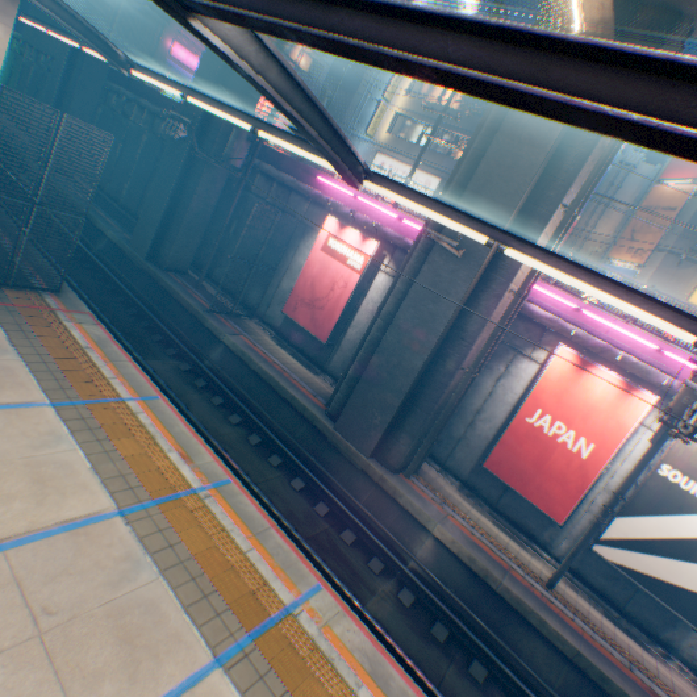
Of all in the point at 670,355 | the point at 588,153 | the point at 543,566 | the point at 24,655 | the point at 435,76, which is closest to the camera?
the point at 435,76

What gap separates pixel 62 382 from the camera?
30.9ft

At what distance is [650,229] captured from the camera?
68.0 feet

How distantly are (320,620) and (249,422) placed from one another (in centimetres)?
729

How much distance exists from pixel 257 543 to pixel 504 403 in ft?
28.5

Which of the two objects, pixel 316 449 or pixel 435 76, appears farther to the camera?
pixel 316 449

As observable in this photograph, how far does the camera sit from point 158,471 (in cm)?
840

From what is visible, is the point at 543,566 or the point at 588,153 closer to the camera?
the point at 588,153

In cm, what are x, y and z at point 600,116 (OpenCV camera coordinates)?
(104, -95, 165)

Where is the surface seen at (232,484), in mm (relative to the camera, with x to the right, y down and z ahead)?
(-2419, 2837, 9056)

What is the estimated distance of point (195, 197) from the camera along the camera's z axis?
1858 centimetres

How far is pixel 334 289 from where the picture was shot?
16.1 m

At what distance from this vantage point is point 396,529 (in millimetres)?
11913

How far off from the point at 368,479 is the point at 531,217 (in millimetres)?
8680

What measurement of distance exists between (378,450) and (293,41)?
1156 centimetres

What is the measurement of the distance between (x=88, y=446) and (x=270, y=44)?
24.7 ft

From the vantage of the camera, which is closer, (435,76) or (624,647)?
(435,76)

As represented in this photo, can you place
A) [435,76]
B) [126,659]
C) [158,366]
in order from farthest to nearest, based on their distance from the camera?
1. [158,366]
2. [126,659]
3. [435,76]

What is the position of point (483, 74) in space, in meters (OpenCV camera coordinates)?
(0.66, -1.34, 1.98)

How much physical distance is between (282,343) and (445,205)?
44.5 ft

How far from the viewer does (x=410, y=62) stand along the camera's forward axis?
6.93ft

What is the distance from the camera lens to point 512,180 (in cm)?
1065

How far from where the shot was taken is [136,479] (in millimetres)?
7988
